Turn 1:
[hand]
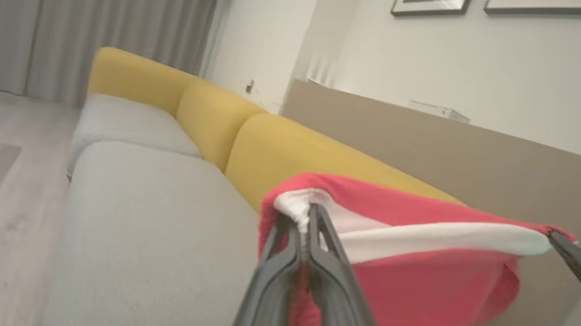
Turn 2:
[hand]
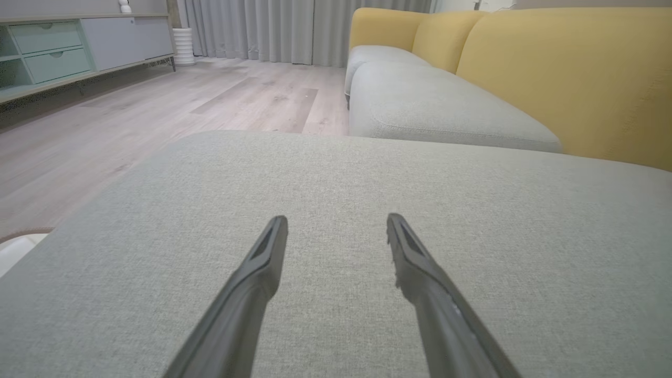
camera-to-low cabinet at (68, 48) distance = 58 inches
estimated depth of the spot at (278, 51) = 137 inches
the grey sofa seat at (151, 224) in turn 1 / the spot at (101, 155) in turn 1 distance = 21 inches
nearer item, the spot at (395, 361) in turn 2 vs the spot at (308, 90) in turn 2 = The spot at (395, 361) in turn 2
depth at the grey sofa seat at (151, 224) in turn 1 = 29 inches
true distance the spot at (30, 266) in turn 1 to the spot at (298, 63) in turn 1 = 61 inches
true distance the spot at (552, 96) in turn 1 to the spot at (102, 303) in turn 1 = 54 inches
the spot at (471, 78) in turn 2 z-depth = 52 inches
